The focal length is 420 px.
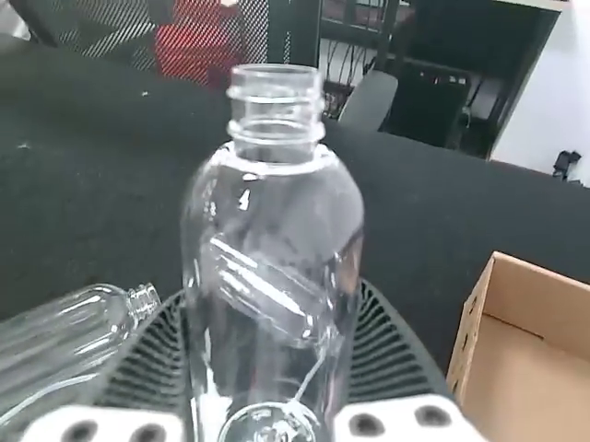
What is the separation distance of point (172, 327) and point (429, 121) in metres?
1.601

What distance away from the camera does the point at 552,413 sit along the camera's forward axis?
0.233 m

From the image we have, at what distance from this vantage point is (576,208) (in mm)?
381

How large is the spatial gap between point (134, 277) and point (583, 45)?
1.670 m

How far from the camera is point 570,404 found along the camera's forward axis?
237 mm

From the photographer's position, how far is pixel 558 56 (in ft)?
4.810

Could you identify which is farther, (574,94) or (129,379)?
(574,94)

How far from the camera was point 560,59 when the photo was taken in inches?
57.68

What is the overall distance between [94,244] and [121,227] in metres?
0.021

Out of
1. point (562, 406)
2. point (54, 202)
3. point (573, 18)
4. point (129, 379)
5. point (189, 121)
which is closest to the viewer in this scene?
point (129, 379)

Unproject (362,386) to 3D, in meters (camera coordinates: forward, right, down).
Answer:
(0.110, 0.019, 0.045)

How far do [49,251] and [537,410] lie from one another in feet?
1.045

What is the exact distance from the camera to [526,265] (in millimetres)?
246

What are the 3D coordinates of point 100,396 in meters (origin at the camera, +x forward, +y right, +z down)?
(0.098, -0.044, 0.042)

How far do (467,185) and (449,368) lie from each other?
7.78 inches

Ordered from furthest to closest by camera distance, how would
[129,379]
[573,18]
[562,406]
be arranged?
[573,18] → [562,406] → [129,379]

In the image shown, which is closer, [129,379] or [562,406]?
[129,379]

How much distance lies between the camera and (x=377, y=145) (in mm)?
440

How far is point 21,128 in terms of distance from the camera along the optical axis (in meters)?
0.405

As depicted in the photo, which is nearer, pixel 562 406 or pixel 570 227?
pixel 562 406

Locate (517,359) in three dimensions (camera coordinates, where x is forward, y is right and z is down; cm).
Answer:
(25.6, 13.9, 8.7)

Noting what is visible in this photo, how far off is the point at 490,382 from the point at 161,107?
39.0cm

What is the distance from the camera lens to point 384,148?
0.434m
